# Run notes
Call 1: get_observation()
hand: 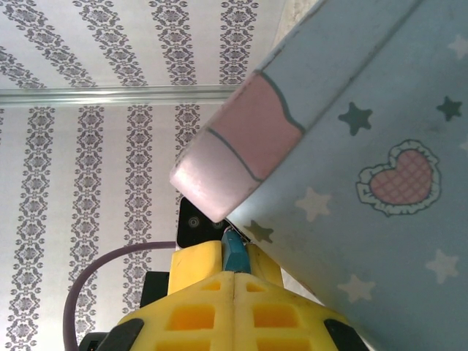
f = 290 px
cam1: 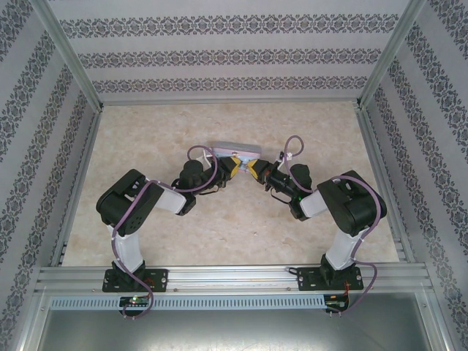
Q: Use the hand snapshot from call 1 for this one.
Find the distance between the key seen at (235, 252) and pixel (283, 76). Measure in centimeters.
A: 7.4 centimeters
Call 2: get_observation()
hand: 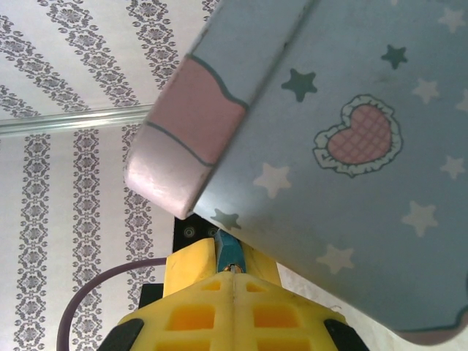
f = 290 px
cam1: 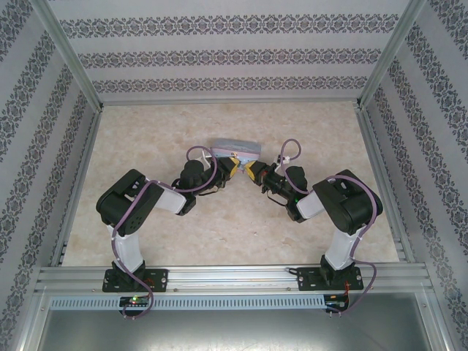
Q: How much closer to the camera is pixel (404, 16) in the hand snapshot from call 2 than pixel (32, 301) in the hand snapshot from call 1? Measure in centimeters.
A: 63.4 centimeters
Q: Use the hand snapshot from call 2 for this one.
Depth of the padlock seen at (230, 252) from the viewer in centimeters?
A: 11.5 centimeters
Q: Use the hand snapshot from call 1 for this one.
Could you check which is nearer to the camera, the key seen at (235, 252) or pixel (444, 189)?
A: pixel (444, 189)
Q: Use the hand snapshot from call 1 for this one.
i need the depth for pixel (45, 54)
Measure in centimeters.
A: 64.5 centimeters
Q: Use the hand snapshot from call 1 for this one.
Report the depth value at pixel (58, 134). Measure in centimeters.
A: 78.6 centimeters
